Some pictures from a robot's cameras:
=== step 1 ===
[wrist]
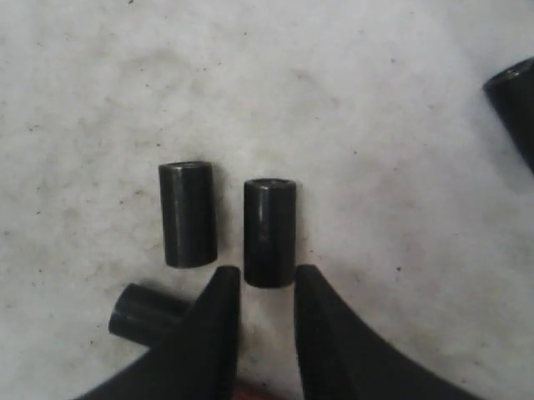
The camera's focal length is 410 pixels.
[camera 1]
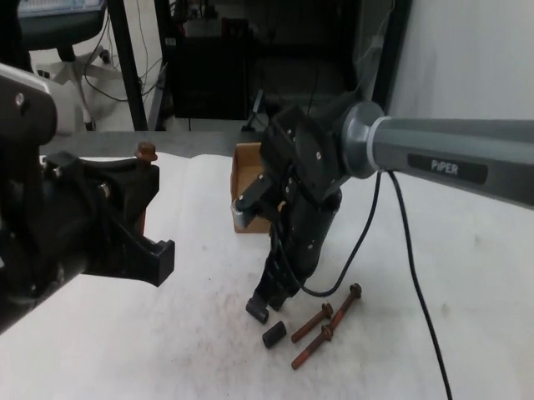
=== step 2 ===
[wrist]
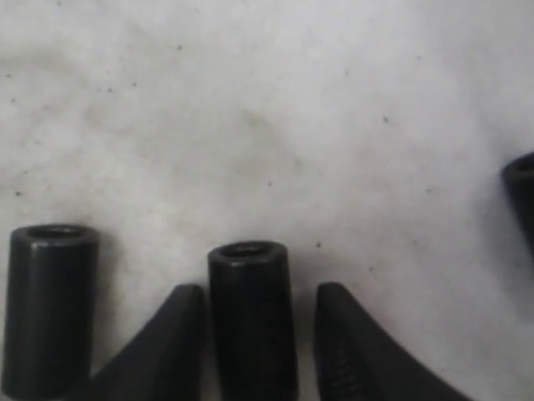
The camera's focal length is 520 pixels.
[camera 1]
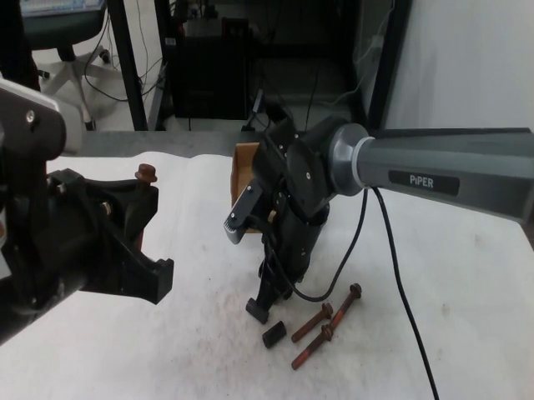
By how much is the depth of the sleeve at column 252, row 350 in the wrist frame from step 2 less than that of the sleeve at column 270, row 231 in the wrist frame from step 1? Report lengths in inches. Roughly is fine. 1
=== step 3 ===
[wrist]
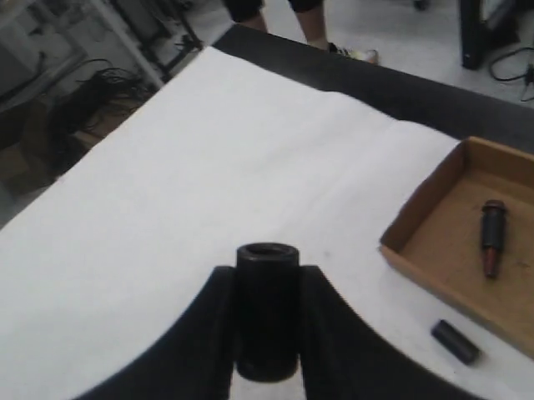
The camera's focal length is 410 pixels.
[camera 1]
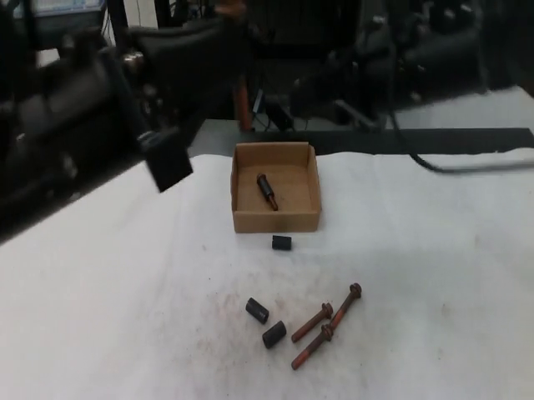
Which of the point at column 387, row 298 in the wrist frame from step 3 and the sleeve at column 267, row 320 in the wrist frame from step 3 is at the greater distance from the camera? point at column 387, row 298 in the wrist frame from step 3
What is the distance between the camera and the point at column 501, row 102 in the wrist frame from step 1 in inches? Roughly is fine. 5
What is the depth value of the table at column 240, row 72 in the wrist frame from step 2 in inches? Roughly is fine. 5
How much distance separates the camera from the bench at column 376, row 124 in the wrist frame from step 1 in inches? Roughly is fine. 5
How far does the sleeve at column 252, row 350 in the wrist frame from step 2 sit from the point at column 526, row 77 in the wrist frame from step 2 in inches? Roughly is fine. 3
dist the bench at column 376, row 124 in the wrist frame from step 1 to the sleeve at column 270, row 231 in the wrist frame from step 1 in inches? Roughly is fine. 2
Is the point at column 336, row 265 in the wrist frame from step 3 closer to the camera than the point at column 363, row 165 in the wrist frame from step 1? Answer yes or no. No
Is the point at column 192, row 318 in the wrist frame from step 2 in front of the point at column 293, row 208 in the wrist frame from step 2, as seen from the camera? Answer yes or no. Yes
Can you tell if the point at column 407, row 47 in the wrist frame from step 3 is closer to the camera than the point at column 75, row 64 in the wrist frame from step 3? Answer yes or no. Yes
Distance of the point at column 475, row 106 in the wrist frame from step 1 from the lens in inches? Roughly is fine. 5
